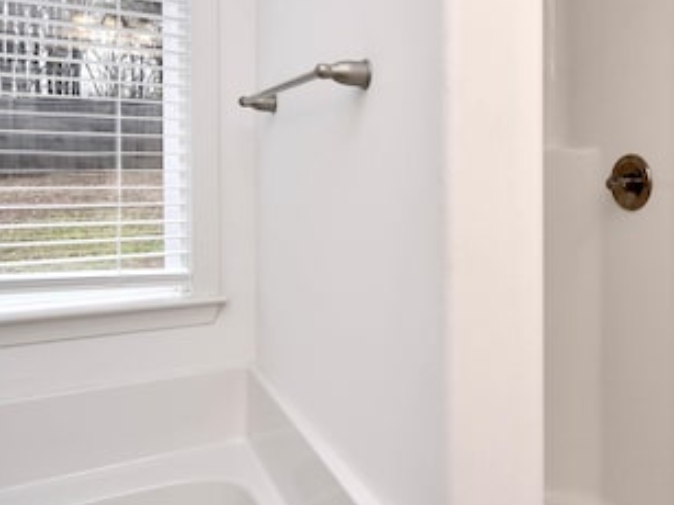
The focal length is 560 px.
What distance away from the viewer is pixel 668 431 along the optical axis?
152cm

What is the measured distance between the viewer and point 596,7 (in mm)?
1626

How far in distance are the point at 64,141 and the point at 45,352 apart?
0.49 meters

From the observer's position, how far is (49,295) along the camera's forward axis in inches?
60.6

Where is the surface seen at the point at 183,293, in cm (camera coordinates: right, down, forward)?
(-36, 9, 159)

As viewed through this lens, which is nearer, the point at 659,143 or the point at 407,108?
the point at 407,108

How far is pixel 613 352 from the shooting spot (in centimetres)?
171

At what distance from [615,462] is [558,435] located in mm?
220

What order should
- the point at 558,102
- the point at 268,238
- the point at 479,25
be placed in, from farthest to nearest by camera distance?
1. the point at 558,102
2. the point at 268,238
3. the point at 479,25

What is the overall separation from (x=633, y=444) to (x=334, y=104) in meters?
1.44

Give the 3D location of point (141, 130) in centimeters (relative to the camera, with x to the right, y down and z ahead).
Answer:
(-47, -32, 156)

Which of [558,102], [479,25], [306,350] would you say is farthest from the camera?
[558,102]

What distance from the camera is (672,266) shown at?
1449 millimetres

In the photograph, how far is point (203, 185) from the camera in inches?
61.4

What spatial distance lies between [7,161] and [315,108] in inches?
31.1

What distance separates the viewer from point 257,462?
151cm

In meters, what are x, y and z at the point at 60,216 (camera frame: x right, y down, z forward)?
(-0.62, -0.10, 1.52)

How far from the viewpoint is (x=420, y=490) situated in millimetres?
747

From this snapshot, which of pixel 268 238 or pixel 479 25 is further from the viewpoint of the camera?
pixel 268 238

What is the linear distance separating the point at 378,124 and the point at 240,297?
0.93 m

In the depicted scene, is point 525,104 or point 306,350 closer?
point 525,104

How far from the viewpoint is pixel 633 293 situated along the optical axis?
1.60 meters

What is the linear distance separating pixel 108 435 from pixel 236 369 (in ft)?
0.98
